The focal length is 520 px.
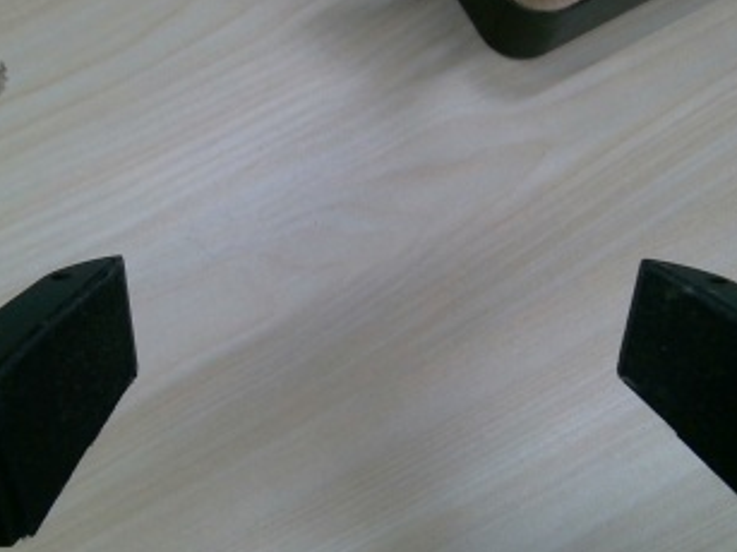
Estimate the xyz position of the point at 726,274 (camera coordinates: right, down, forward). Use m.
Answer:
(0.137, 0.000, 0.206)

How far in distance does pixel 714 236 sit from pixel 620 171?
0.043 m

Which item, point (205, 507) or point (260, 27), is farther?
point (260, 27)

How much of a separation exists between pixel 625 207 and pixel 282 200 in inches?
5.38

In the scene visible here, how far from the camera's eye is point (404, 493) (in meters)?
0.193

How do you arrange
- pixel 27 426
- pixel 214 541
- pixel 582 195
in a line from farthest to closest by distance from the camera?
1. pixel 582 195
2. pixel 214 541
3. pixel 27 426

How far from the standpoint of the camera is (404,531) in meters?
0.190

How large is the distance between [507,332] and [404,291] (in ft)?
0.139

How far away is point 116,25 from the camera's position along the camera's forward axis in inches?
8.87

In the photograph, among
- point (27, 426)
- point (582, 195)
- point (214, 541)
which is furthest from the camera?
point (582, 195)

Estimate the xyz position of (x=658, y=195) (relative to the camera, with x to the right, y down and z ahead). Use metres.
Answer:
(0.115, -0.032, 0.211)

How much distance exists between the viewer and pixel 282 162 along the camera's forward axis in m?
0.214

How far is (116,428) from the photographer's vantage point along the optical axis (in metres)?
0.196

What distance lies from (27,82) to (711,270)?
0.966 feet

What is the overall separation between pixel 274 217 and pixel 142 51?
97 mm

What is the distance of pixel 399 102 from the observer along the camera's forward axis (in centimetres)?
21.9

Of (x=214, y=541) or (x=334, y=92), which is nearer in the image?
(x=214, y=541)

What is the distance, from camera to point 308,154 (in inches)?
8.45

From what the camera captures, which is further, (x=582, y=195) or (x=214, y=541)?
(x=582, y=195)

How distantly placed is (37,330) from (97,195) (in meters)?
0.166

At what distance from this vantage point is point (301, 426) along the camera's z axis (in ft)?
0.645

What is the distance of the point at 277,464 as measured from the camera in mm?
194

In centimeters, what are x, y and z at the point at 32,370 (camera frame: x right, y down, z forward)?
(-4.3, 1.2, 6.5)
